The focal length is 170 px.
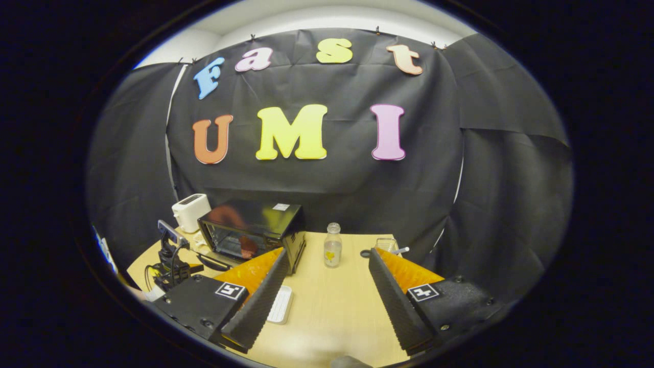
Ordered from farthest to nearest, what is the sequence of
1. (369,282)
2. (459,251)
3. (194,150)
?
(194,150) > (459,251) > (369,282)

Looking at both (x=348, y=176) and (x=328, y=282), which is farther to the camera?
(x=348, y=176)

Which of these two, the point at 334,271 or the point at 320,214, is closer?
the point at 334,271

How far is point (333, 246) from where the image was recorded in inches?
19.23

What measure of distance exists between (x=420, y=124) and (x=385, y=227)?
0.62 meters

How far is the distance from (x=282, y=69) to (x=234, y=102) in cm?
32.8

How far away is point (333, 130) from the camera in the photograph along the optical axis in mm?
705

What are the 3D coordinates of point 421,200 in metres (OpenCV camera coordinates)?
(0.487, 0.073, 0.749)

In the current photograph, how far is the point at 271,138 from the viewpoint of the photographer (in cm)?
73.3

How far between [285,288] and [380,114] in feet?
2.75

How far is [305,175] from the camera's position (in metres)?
0.77

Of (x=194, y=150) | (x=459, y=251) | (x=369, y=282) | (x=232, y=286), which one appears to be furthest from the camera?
(x=194, y=150)

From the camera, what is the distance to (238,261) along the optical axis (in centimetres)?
46.0

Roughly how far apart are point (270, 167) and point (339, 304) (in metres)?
0.72

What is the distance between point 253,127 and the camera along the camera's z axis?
0.71 metres

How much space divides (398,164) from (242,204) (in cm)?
71.5

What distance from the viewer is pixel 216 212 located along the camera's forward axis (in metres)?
0.50

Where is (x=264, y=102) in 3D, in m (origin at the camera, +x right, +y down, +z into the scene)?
(-0.321, -0.492, 0.675)

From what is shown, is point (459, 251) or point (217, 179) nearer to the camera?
point (459, 251)

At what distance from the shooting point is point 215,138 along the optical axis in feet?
2.40

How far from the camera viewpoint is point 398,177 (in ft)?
2.39

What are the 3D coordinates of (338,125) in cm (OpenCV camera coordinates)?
(4.8, -32.5, 69.6)

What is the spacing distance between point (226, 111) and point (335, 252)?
0.95 meters
